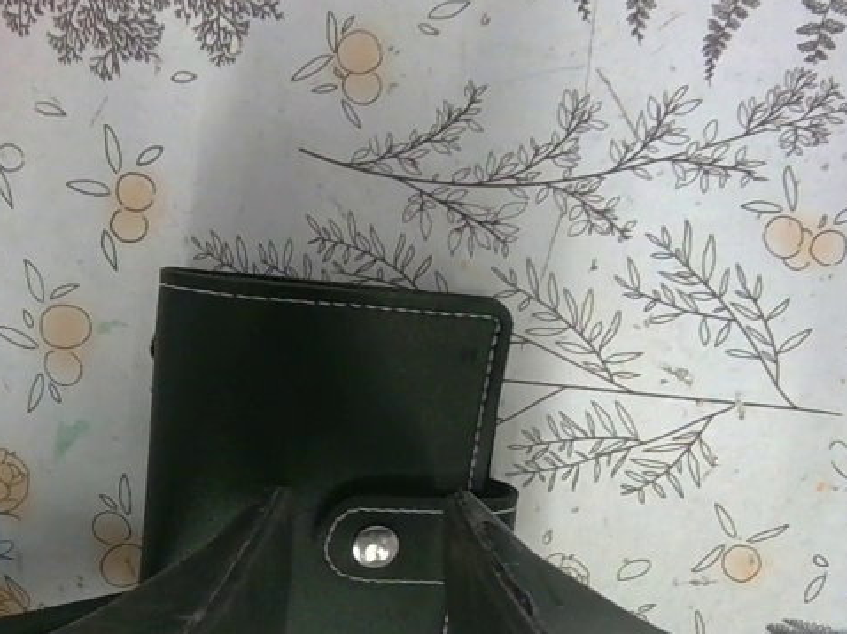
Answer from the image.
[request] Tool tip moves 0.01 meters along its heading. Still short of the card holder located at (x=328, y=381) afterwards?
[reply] yes
